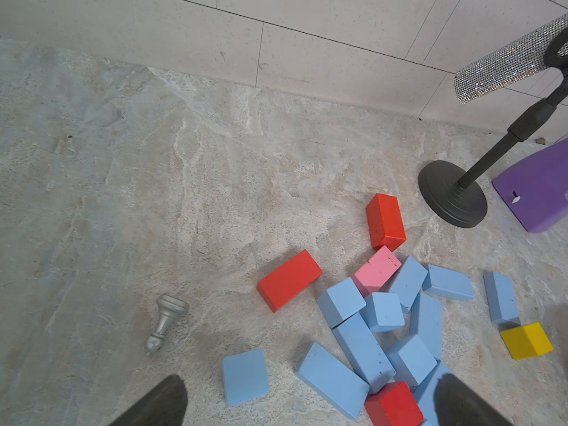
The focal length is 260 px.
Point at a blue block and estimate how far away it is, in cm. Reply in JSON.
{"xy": [326, 375], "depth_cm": 21.4}
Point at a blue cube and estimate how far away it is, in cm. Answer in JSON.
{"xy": [245, 371], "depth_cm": 18.2}
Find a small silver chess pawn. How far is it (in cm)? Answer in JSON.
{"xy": [172, 308], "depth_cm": 19.5}
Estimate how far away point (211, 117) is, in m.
0.33
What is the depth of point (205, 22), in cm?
33.5
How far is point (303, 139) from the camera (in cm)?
36.0
